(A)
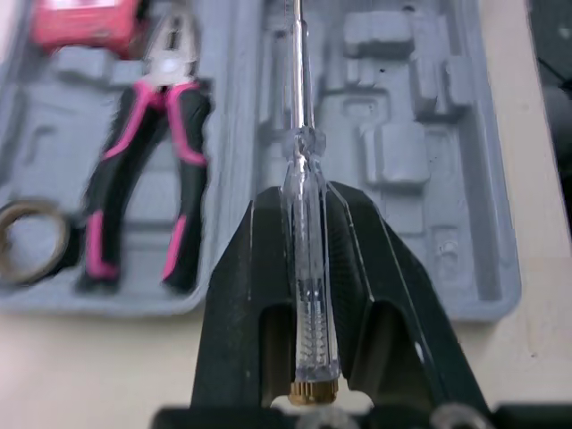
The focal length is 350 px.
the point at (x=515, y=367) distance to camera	5.6 inches
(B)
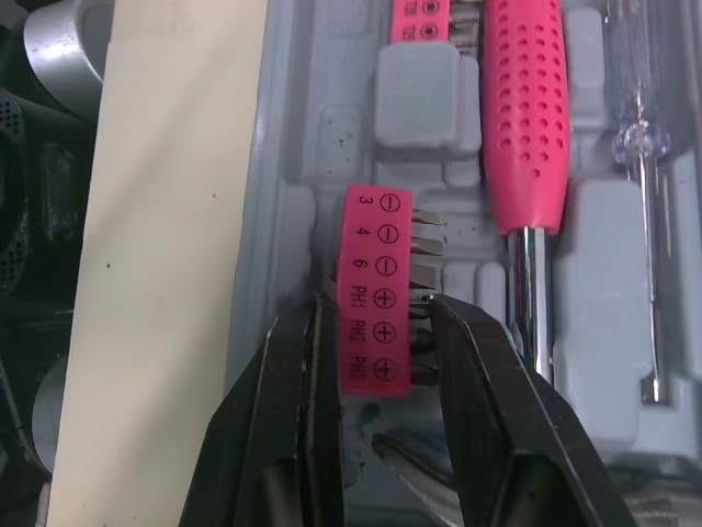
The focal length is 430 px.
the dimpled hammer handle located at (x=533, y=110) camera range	4.1 inches
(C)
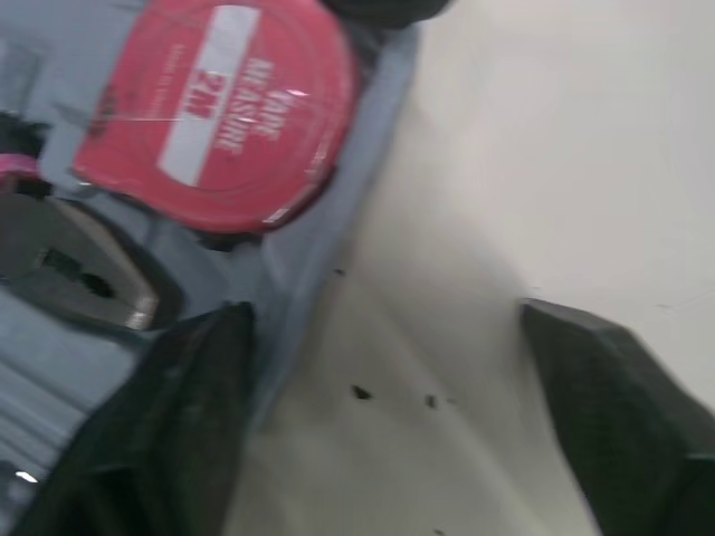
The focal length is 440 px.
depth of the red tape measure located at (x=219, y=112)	3.5 inches
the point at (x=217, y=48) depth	3.5 inches
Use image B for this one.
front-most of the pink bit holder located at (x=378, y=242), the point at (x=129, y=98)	the pink bit holder located at (x=378, y=242)
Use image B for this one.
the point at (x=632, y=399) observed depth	3.8 inches
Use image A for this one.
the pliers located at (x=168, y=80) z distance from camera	6.9 inches
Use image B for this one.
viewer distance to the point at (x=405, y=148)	4.4 inches
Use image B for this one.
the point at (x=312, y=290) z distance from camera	4.4 inches
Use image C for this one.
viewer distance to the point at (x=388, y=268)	4.1 inches
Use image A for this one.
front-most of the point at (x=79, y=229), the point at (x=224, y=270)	the point at (x=224, y=270)
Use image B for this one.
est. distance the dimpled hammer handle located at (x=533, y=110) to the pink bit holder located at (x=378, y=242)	2.0 inches
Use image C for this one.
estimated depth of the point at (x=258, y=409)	4.0 inches
